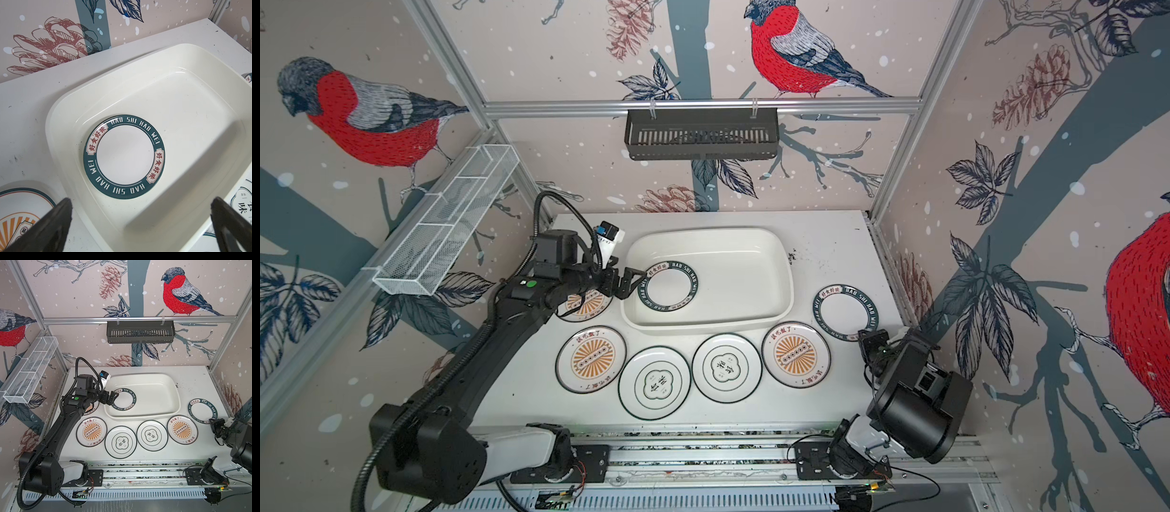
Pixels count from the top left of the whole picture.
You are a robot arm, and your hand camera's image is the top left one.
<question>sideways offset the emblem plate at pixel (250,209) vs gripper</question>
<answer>For the emblem plate at pixel (250,209): 0.247 metres right.</answer>
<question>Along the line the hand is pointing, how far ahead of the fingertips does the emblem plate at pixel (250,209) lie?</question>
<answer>Approx. 0.138 metres.</answer>
